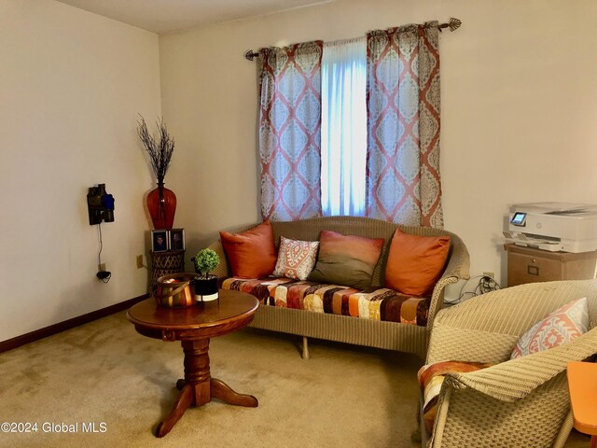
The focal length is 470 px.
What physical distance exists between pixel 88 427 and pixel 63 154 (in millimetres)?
2273

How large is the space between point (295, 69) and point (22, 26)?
2041 millimetres

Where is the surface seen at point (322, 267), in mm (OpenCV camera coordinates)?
(171, 311, 3400)

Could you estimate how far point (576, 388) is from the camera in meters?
1.12

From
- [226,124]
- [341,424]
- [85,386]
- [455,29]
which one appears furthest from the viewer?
[226,124]

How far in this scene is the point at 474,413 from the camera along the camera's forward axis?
58.2 inches

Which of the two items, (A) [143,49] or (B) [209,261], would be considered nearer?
(B) [209,261]

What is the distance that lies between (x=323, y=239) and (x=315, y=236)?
206 mm

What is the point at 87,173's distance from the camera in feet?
13.1

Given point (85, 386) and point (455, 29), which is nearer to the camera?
point (85, 386)

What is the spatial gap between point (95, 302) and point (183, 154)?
1.59 m

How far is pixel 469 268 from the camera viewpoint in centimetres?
314

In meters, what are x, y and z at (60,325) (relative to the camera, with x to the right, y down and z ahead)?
(-1.90, 0.81, 3.78)

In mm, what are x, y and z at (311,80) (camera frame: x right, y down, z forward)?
(102, -1163, 3848)

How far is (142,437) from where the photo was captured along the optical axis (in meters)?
2.26

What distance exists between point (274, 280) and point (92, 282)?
1704 millimetres

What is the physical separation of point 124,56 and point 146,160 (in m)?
0.95

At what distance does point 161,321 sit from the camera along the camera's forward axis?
86.7 inches

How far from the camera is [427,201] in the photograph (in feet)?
11.4

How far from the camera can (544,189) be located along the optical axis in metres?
3.19

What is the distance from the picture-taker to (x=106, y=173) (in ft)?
13.6

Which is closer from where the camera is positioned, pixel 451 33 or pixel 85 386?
pixel 85 386

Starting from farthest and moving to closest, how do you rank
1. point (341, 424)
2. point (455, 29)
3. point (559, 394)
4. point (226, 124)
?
point (226, 124), point (455, 29), point (341, 424), point (559, 394)
